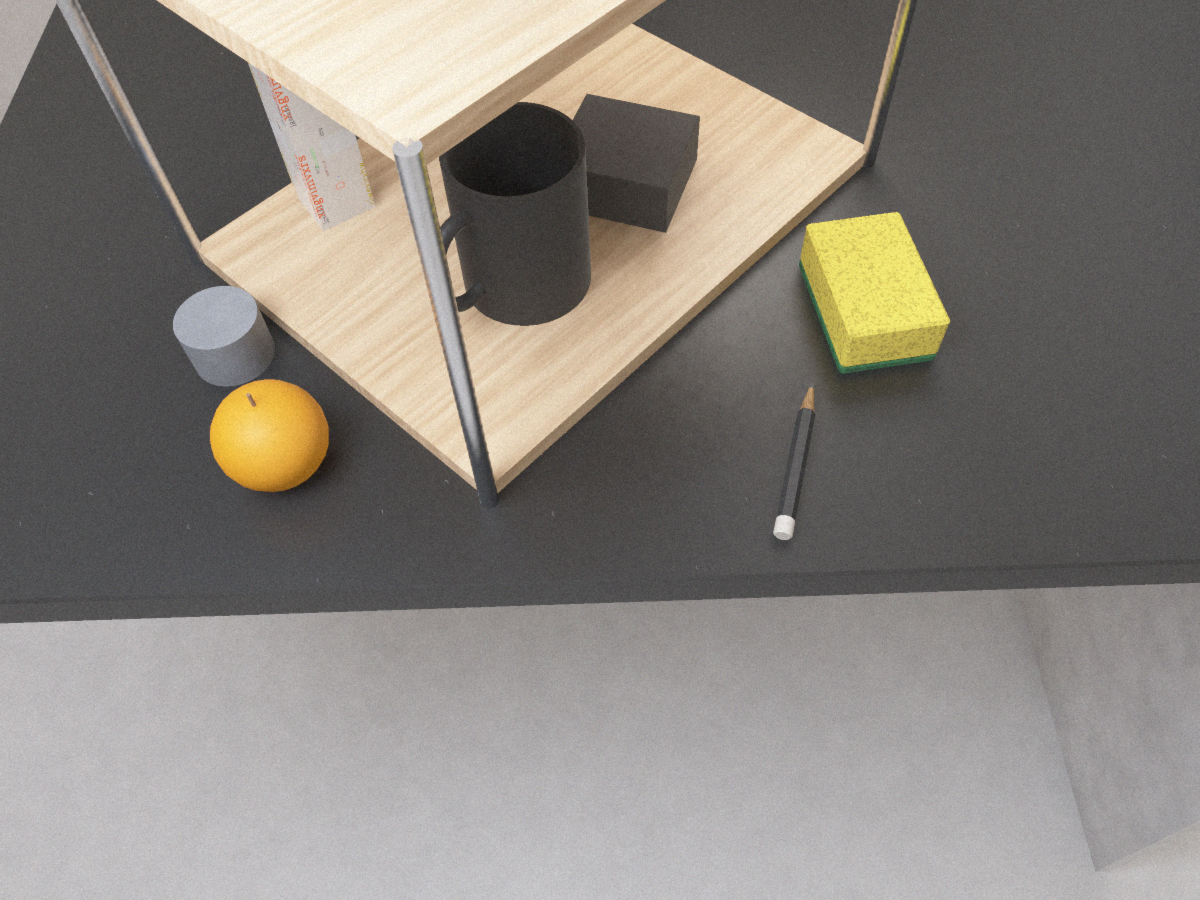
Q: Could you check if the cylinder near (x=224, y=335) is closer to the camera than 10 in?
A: No.
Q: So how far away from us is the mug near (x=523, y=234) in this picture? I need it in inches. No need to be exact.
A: Approximately 23 in.
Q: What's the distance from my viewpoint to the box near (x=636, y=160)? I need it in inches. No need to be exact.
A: Approximately 27 in.
